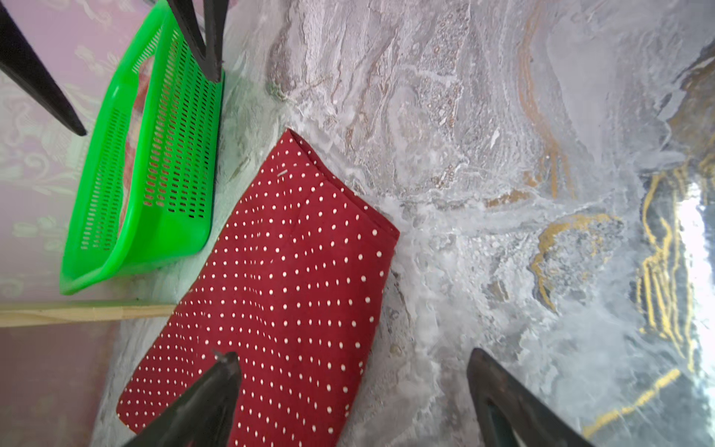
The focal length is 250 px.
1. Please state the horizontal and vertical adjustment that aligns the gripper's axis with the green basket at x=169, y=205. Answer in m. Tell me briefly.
You'd move 0.214 m left and 0.030 m down.
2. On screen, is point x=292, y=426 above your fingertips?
No.
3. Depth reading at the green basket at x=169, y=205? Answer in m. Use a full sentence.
The z-distance from the camera to the green basket is 0.290 m.
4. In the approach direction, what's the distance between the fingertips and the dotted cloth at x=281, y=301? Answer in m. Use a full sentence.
Projected onto the approach axis, the distance from the fingertips to the dotted cloth comes to 0.097 m.
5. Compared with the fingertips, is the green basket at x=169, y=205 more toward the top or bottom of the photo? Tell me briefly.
The green basket at x=169, y=205 is closer to the top edge than the fingertips.
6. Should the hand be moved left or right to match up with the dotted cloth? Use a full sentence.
To grasp the dotted cloth, the jaws have to slide left.
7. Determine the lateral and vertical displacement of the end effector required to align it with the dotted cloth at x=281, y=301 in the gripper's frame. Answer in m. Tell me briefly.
Go 0.062 m left and 0.065 m down.
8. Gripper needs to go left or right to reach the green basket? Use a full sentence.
The side of the gripper that the green basket is on is the left.
